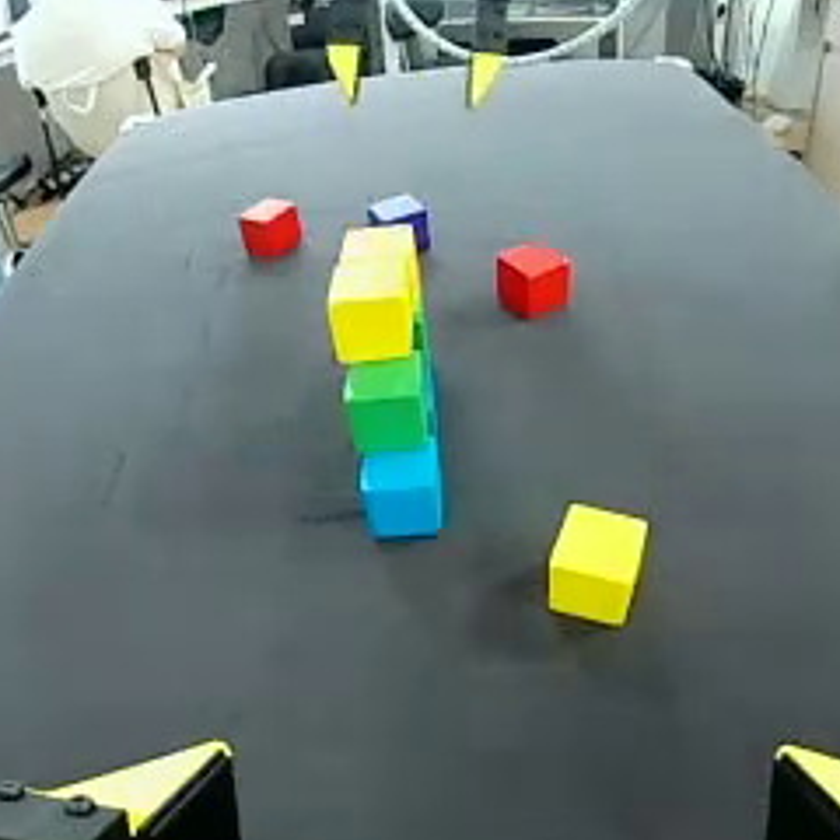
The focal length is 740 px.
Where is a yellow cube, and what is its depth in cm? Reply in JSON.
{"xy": [600, 544], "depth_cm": 27.5}
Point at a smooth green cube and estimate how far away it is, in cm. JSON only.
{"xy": [383, 393], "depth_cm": 28.7}
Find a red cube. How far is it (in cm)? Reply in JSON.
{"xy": [530, 271], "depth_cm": 40.1}
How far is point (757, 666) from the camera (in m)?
0.267
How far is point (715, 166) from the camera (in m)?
0.569
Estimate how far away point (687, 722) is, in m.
0.254
